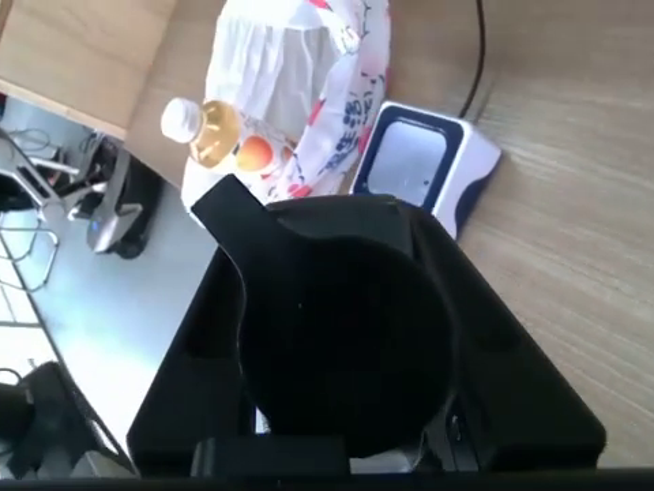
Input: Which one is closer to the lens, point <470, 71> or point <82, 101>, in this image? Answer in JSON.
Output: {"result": "point <470, 71>"}
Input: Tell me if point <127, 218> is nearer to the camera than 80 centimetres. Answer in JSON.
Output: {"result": false}
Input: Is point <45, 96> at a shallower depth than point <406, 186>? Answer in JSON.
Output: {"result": false}
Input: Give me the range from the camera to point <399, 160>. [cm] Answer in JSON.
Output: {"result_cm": 38.2}
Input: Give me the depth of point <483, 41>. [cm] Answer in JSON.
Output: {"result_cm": 42.5}
